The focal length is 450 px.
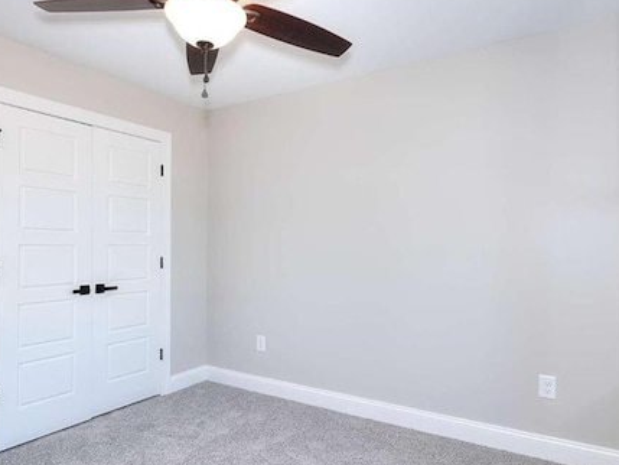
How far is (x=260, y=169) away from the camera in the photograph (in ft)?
12.2

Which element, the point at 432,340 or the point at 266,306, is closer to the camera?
the point at 432,340

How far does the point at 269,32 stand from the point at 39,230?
1.91 metres

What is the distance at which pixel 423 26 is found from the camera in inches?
102

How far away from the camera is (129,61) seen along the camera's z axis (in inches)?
116

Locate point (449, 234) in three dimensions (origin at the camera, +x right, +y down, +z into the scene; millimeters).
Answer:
(871, 18, 2913)

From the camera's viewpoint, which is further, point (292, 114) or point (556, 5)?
point (292, 114)

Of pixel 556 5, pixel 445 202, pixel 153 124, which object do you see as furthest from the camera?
pixel 153 124

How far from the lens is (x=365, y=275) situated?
3195 mm

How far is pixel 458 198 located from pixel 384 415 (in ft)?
4.98

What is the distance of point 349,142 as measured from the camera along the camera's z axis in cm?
329

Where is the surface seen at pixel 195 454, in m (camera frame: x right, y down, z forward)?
(-0.65, 1.27, 2.51)

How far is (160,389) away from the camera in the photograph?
3488 millimetres

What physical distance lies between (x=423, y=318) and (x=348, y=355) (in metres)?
0.63

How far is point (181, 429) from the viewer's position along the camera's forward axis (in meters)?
2.84

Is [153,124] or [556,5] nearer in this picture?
[556,5]

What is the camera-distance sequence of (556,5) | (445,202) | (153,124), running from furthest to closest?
(153,124) → (445,202) → (556,5)

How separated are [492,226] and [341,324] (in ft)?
4.01

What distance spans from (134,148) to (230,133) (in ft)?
2.81

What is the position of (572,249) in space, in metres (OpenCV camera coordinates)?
(1.42, 0.09, 2.56)

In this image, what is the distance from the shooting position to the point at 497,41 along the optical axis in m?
2.76

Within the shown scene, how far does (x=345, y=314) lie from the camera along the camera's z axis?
3277 millimetres

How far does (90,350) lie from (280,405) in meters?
1.42
